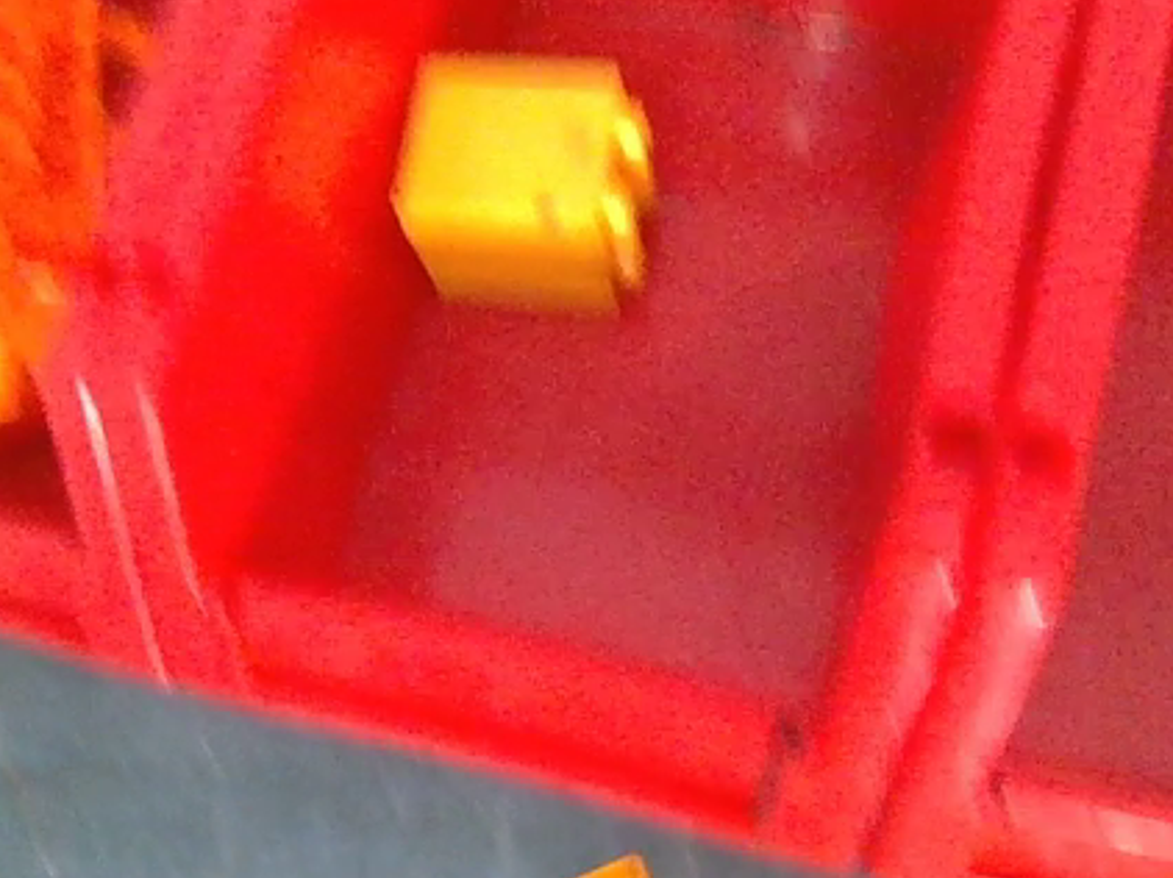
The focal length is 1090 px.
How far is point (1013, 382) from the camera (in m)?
0.13
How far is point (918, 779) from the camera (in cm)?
15.0
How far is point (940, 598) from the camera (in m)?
0.13
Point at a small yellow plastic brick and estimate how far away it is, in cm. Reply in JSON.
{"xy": [523, 190], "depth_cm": 19.7}
